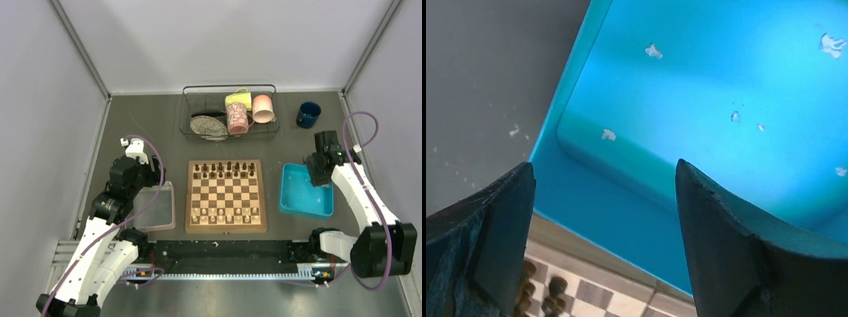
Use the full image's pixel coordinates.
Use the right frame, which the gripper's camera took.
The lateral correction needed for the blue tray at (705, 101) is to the right.
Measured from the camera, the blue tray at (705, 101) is 208 millimeters away.
